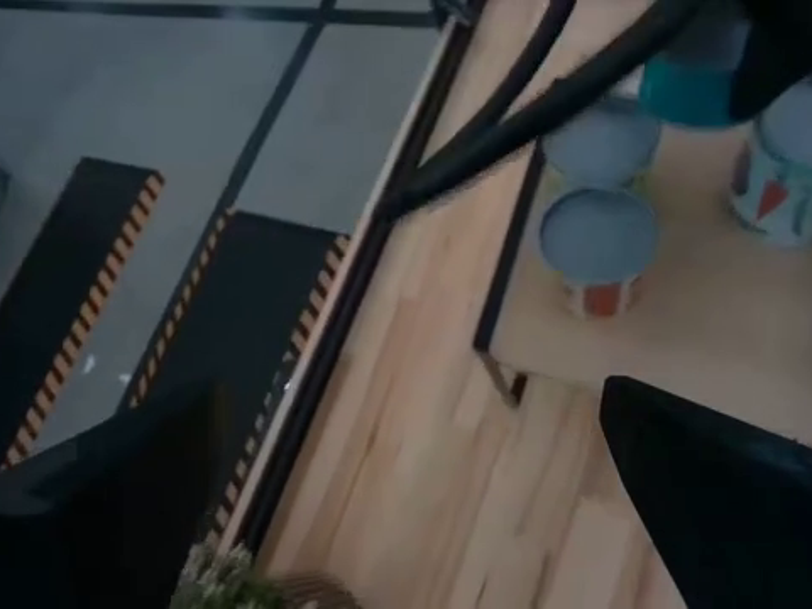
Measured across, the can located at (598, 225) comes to 6 centimeters.
